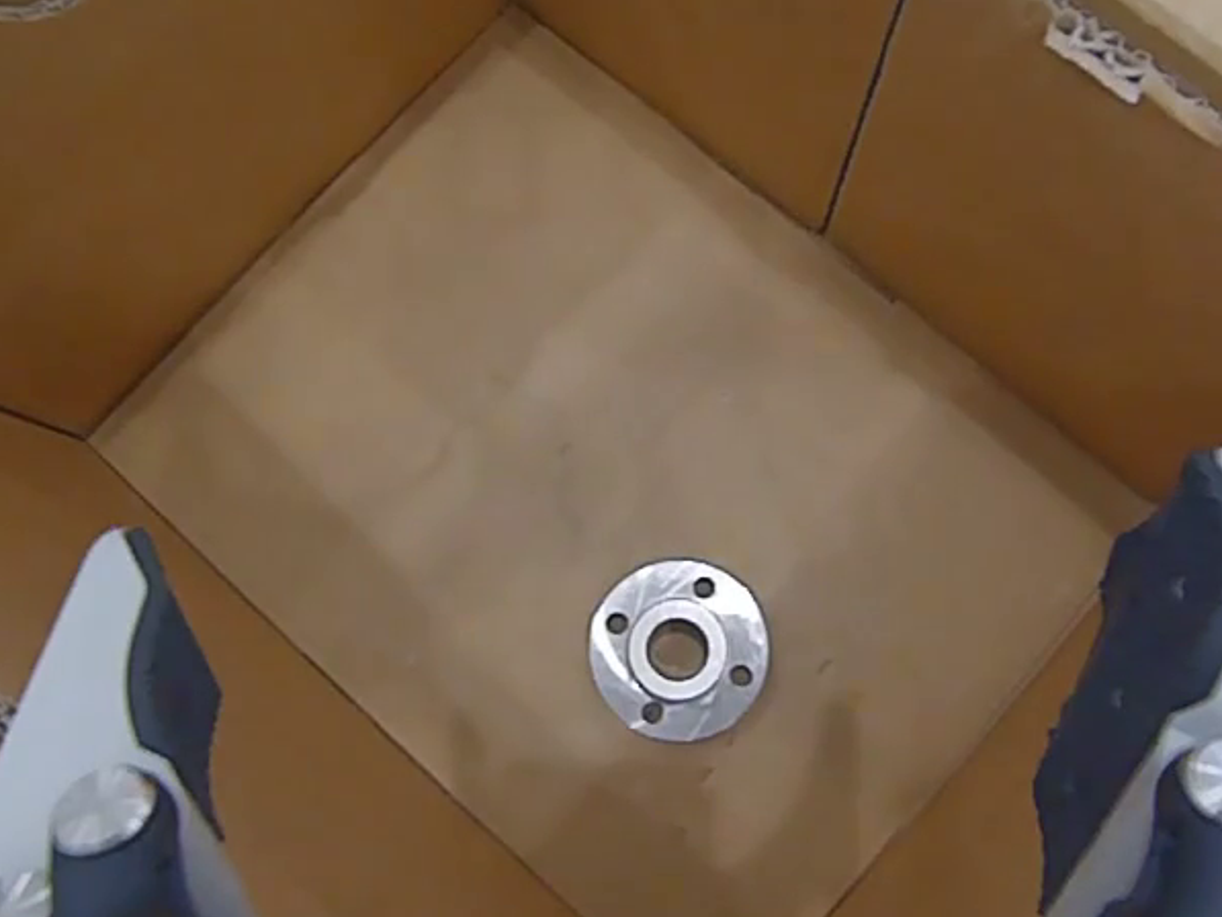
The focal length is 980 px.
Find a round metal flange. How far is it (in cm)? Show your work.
Position in the image: (676, 639)
Opposite edges: (679, 559), (679, 741)
Span in the image = 741 - 559 = 182 px
Real span ~ 5.7 cm
Depth = focal length * real span / span in the image = 980 * 5.7 / 182 = 30.7 cm
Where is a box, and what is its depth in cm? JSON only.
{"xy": [803, 17], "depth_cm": 23.4}
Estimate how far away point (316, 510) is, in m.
0.326
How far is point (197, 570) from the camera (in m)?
0.311
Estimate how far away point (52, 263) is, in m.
0.265
